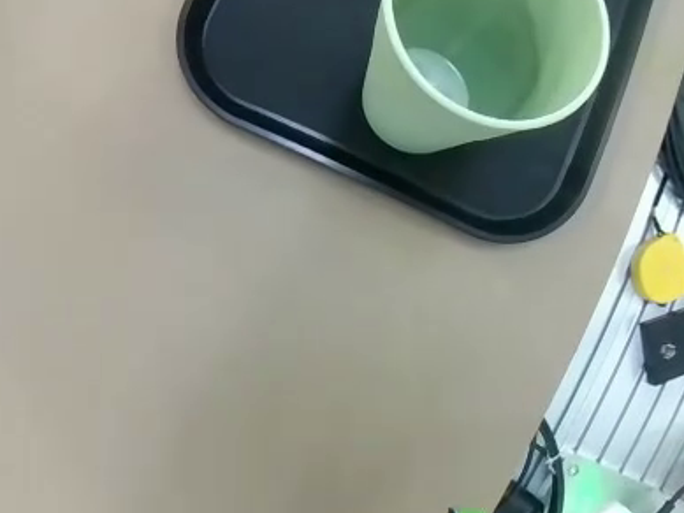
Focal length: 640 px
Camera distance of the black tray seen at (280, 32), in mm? Approximately 362 mm.
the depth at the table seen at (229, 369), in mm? That's 370 mm.
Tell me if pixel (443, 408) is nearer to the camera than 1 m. yes
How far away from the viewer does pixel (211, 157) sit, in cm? 36.5 cm, roughly.
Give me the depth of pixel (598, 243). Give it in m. That's 0.390 m.
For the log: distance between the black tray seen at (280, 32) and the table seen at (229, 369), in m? About 0.203 m apart.
